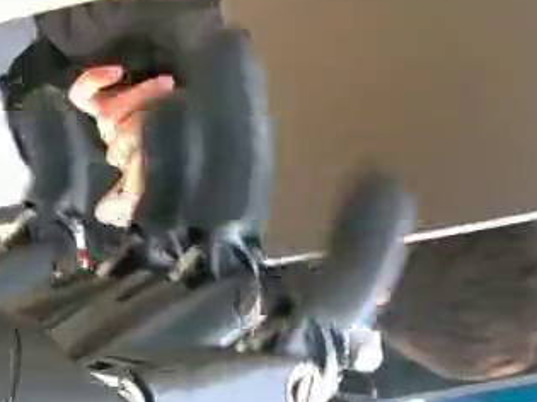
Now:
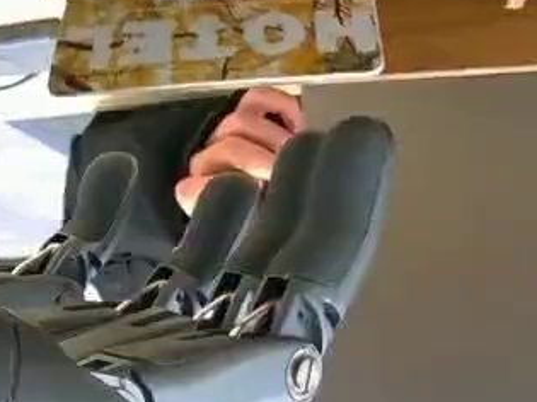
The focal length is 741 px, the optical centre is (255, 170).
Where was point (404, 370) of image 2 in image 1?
[333, 168]
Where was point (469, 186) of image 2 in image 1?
[375, 3]
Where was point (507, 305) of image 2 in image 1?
[417, 100]
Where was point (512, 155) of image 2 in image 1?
out of view
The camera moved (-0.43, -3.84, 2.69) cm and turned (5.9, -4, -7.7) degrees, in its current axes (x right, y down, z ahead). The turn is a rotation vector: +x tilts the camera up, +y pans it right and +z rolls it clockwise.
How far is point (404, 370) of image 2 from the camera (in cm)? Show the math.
Same point in image 1: (333, 168)
Lens distortion: small
Corrected for the turn = (333, 168) rotated by (-5.9, 4, 7.7) degrees = (381, 259)
Parallax in y = 259 - 370 = -111 px
Pixels from centre = 259 - 170 = 89 px
Depth = (focal length · move down - pixels from centre · move ahead) / parallax = (741 · (-3.84) - 89 · 2.69) / (-111) = (-2845.44 - 239.41) / (-111) = -3084.85 / (-111) = 27.8 cm
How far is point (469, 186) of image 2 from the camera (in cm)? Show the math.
Same point in image 1: (375, 3)
Lens distortion: small
Corrected for the turn = (375, 3) rotated by (-5.9, 4, 7.7) degrees = (443, 100)
Parallax in y = 100 - 186 = -86 px
Pixels from centre = 100 - 170 = -70 px
Depth = (focal length · move down - pixels from centre · move ahead) / parallax = (741 · (-3.84) - (-70) · 2.69) / (-86) = (-2845.44 - (-188.3)) / (-86) = -2657.14 / (-86) = 30.9 cm
